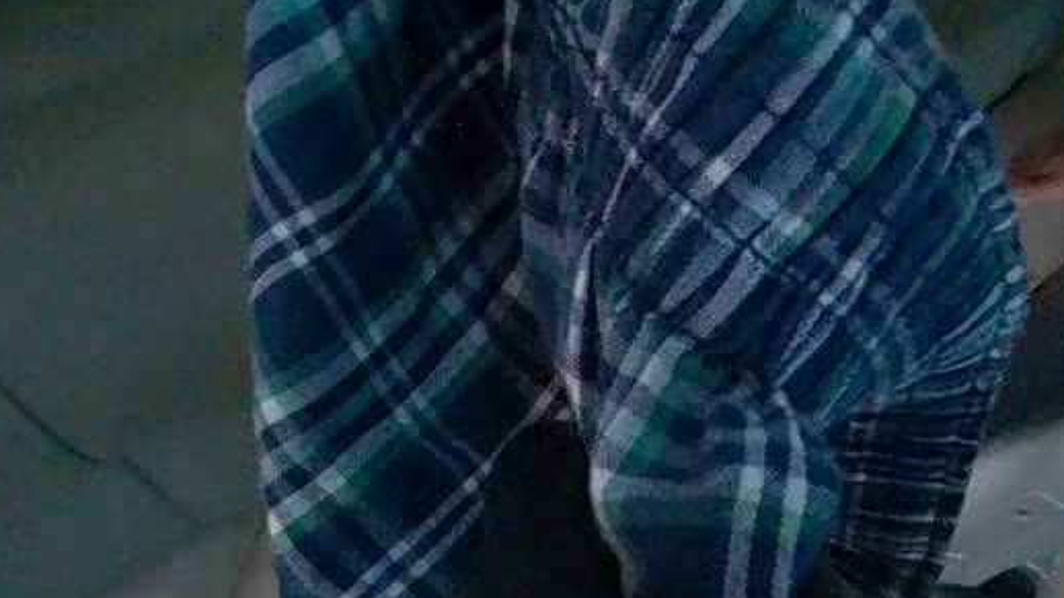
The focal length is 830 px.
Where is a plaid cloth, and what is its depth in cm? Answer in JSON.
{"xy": [652, 181], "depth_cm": 6.6}
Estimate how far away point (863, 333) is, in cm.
7.0
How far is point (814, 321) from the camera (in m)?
0.07
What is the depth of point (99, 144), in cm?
54.5
